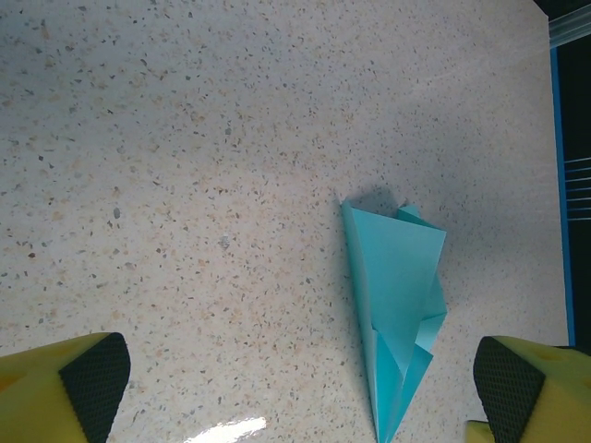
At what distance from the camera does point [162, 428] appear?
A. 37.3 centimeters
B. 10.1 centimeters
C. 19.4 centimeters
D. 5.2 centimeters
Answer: C
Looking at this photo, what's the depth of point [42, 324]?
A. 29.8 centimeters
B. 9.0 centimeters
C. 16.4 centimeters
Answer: C
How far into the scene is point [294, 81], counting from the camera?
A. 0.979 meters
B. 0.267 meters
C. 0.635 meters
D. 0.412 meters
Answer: B
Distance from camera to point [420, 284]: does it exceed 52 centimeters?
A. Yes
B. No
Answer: B
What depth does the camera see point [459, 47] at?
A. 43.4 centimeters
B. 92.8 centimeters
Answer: A
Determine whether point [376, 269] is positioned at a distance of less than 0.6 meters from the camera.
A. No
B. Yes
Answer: B
